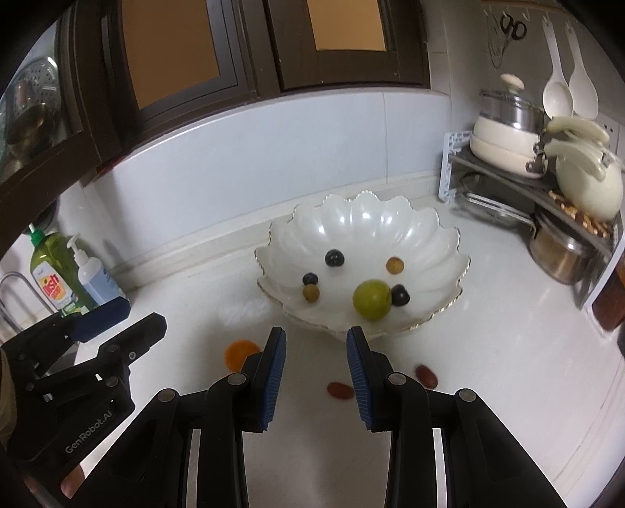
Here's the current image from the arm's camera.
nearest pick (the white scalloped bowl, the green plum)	green plum
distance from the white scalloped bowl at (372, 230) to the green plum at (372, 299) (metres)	0.170
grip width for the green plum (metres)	0.046
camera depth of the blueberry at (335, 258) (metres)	0.357
